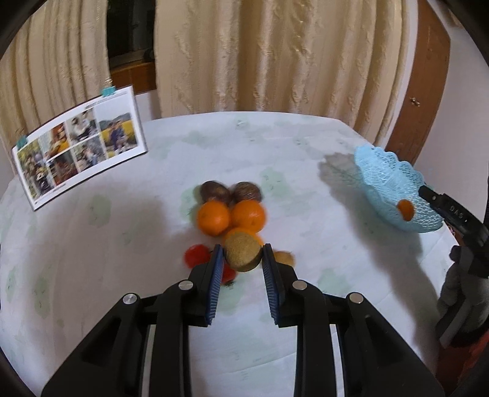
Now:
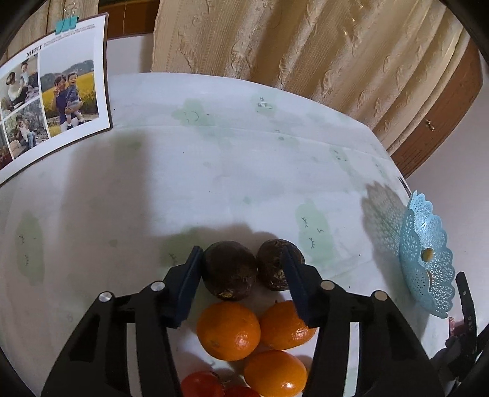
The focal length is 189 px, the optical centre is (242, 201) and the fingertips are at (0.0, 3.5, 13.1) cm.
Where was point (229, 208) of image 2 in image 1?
[218, 175]
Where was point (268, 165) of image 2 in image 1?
[242, 154]
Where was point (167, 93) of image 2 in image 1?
[177, 129]
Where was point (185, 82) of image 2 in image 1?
[187, 120]
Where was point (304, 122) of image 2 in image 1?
[272, 128]
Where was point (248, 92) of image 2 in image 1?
[230, 118]
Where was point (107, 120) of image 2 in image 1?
[144, 147]
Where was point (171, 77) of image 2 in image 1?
[177, 119]
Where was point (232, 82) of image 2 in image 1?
[218, 115]
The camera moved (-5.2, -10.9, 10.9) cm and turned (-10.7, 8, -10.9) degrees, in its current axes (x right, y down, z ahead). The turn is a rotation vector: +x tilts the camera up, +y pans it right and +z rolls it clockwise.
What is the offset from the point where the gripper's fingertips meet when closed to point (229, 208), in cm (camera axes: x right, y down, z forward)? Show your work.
Same point in image 1: (218, 175)
Lens distortion: small
With the camera's turn undone = (218, 175) rotated by (10.7, -8, 10.9) degrees = (198, 129)
Shift in y = 129 - 208 = -79 px
Pixels from centre = 129 - 201 = -72 px
Depth = (focal length * move down - pixels from centre * move ahead) / shift = (189 * (-10.9) - (-72) * 10.9) / (-79) = (-2060.1 - (-784.8)) / (-79) = -1275.3 / (-79) = 16.1 cm
Right of the camera = (x - centre x) * depth / focal length = (229 - 242) * 16.1 / 189 = -1.1 cm
Down from the camera = (y - centre y) * depth / focal length = (208 - 201) * 16.1 / 189 = 0.6 cm
Offset = (right, down, depth) - fingertips = (-1.1, 0.6, 16.1) - (0.0, 3.5, 13.1) = (-1.1, -2.9, 3.0) cm
Between the fingers? no
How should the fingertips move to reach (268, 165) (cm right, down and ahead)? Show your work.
Same point in image 1: (242, 154)
Lens distortion: small
With the camera's turn undone = (242, 154) rotated by (10.7, -8, 10.9) degrees = (228, 112)
Shift in y = 112 - 165 = -53 px
Pixels from centre = 112 - 201 = -89 px
Depth = (focal length * move down - pixels from centre * move ahead) / shift = (189 * (-10.9) - (-89) * 10.9) / (-53) = (-2060.1 - (-970.1)) / (-53) = -1090 / (-53) = 20.6 cm
Right of the camera = (x - centre x) * depth / focal length = (268 - 242) * 20.6 / 189 = 2.8 cm
Down from the camera = (y - centre y) * depth / focal length = (165 - 201) * 20.6 / 189 = -3.9 cm
Offset = (right, down, depth) - fingertips = (2.8, -3.9, 20.6) - (0.0, 3.5, 13.1) = (2.8, -7.4, 7.5) cm
Between the fingers? no
